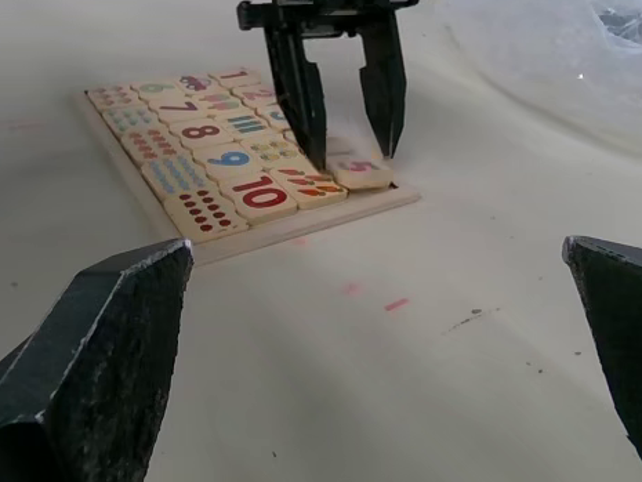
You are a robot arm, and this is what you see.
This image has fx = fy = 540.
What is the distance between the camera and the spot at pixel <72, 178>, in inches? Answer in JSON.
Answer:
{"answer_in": 10.5}
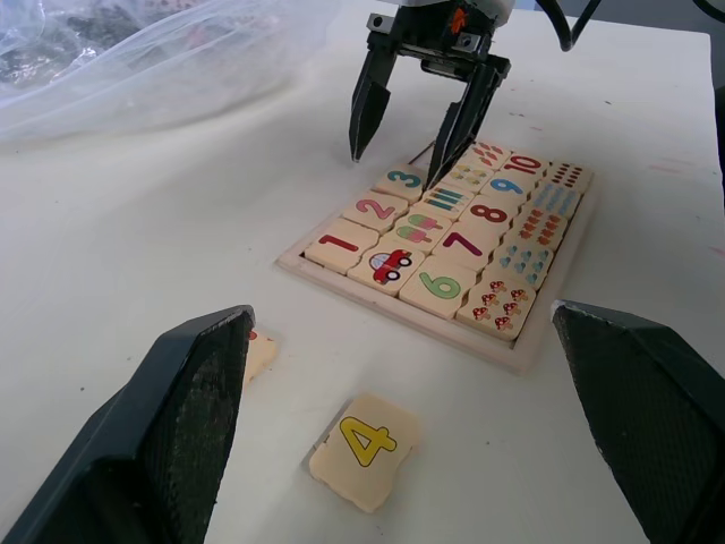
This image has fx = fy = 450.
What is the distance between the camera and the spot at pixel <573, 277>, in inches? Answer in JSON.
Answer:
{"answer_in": 9.0}
